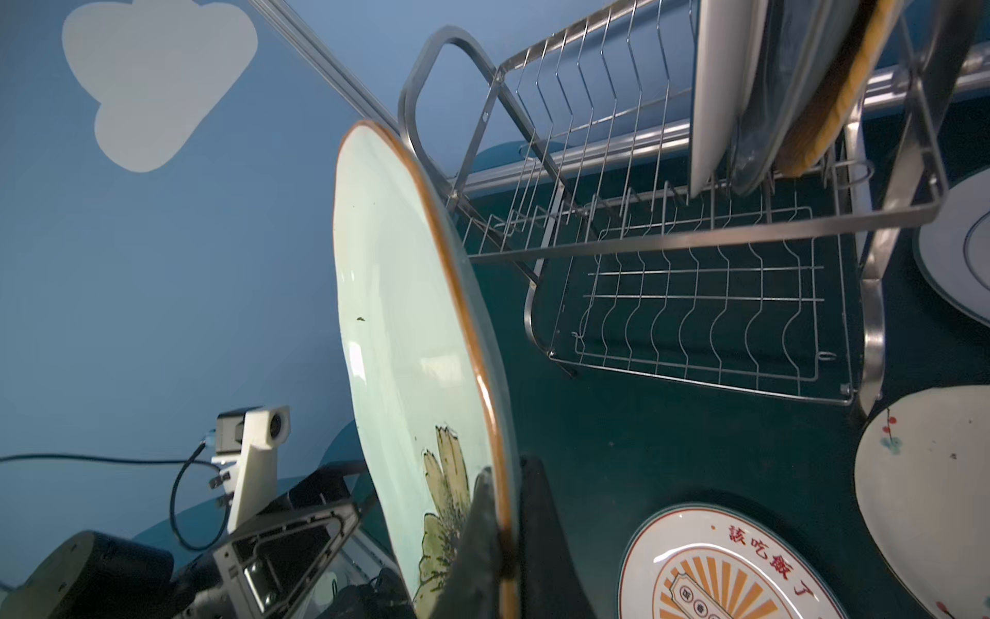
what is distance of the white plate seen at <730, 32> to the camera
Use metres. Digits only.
0.140

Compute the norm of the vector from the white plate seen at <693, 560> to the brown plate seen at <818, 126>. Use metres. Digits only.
0.396

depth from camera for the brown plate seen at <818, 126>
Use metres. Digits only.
0.156

